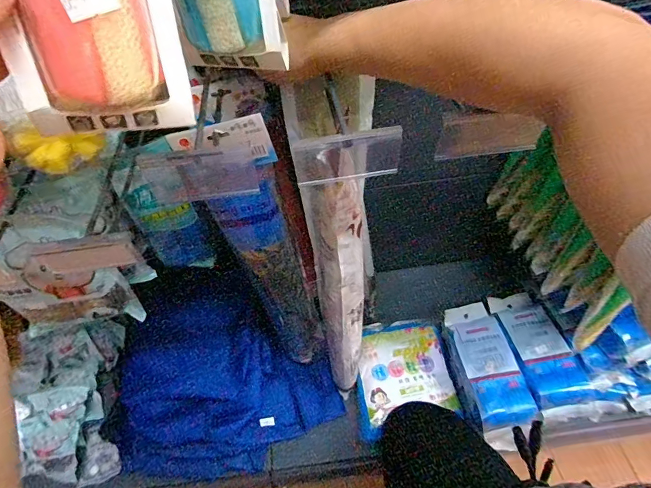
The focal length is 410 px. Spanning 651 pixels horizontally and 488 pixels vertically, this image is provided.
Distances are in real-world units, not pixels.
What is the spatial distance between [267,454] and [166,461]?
0.574 ft

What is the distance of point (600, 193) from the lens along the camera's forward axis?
262mm

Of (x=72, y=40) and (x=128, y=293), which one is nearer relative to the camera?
(x=72, y=40)

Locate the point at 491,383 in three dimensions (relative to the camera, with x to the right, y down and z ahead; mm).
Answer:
(277, 233, 678)

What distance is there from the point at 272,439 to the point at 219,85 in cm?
60.1

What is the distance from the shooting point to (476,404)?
26.37 inches

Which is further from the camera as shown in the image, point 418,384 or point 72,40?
point 418,384

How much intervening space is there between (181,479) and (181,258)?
400mm

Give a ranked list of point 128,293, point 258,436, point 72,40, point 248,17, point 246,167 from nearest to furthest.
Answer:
point 72,40 → point 248,17 → point 246,167 → point 128,293 → point 258,436

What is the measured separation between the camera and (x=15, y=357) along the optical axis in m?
0.79

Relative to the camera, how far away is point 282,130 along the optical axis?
18.08 inches

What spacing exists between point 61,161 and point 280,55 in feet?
0.75

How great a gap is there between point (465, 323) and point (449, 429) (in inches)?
7.37

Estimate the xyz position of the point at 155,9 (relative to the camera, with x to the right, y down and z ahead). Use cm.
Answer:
(-8.6, -11.9, 20.6)

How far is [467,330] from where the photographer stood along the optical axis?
736mm

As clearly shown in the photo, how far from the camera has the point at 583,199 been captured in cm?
27.2

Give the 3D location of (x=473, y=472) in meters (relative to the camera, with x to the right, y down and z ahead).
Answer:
(0.231, 0.355, 0.632)

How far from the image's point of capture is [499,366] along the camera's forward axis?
690 millimetres

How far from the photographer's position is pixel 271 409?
2.433ft

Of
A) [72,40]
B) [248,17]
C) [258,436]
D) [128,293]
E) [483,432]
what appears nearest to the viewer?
[72,40]

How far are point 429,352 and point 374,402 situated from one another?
14.5cm

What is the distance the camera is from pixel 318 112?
0.43 metres

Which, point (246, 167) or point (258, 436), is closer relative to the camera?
point (246, 167)
